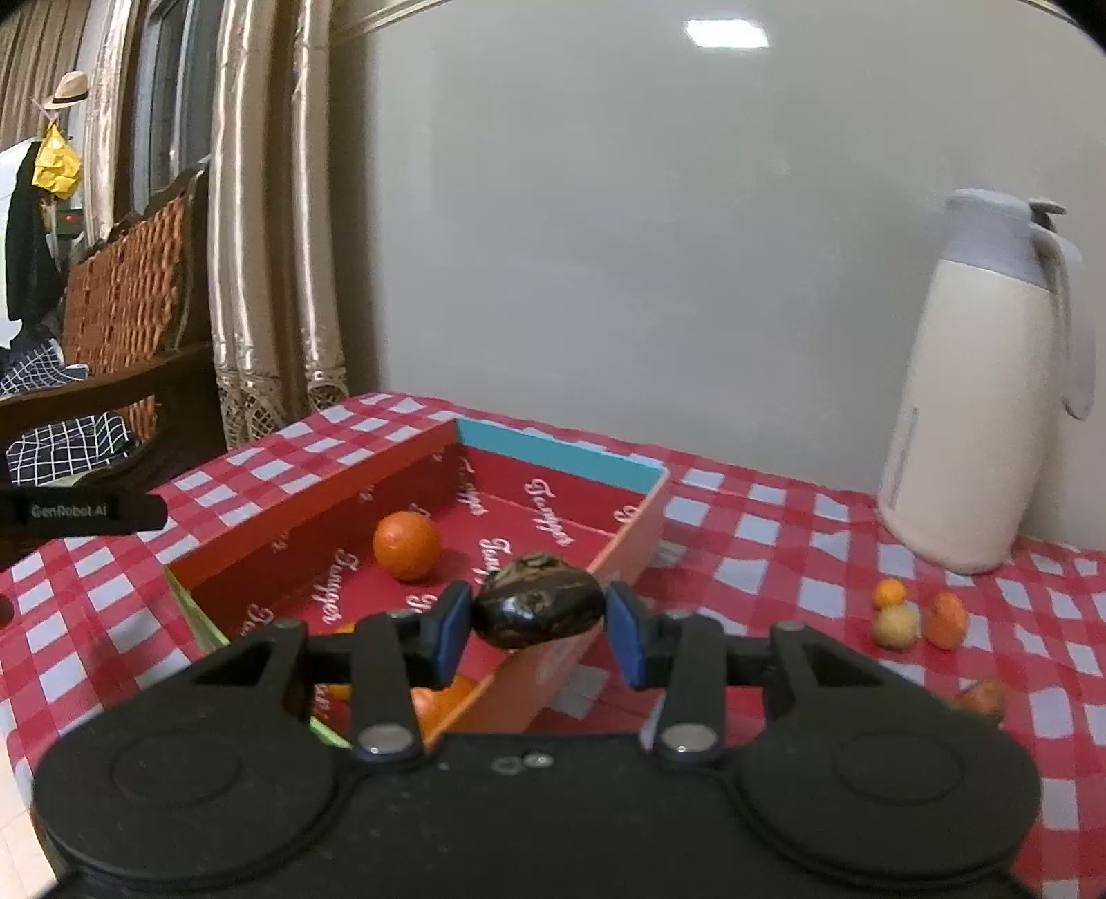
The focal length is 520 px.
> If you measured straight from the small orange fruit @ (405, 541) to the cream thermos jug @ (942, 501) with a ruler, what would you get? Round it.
Approximately 35 cm.
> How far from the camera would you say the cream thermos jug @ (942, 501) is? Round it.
Approximately 27 cm.
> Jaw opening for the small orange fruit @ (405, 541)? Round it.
4 cm, roughly.
